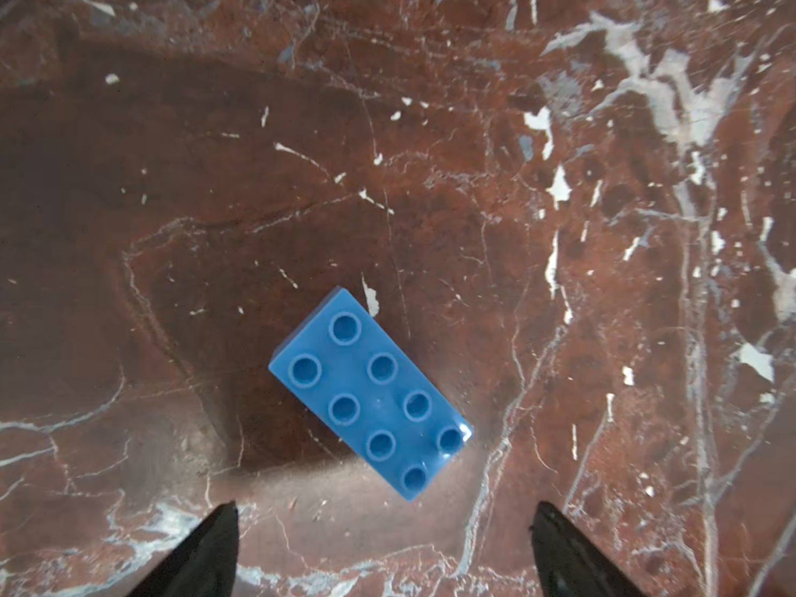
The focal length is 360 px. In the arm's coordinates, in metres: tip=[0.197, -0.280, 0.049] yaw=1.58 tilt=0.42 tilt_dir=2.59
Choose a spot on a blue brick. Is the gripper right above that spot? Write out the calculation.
Blue brick: at (370, 392)
Spot straight below the gripper: (355, 453)
Offset right in the image ≈ 0.002 m
Offset up in the image ≈ 0.027 m
Image right, in the arm's axes = (cos(yaw), sin(yaw)) = (cos(1.58), sin(1.58)) = (-0.009, 1.000)
Image up, in the arm's axes = (-sin(yaw), cos(yaw)) = (-1.000, -0.009)
Move = offset right × image right + offset up × image up = 0.002 × (-0.009, 1.000) + 0.027 × (-1.000, -0.009) = (-0.027, 0.002) m
Goal = tip + move = (0.197, -0.280) + (-0.027, 0.002) = (0.170, -0.278) m
Length of the move = √((-0.027)² + 0.002²) = 0.027 m
Lined up (within 0.02 m)? 0.027 ≥ 0.02, so no
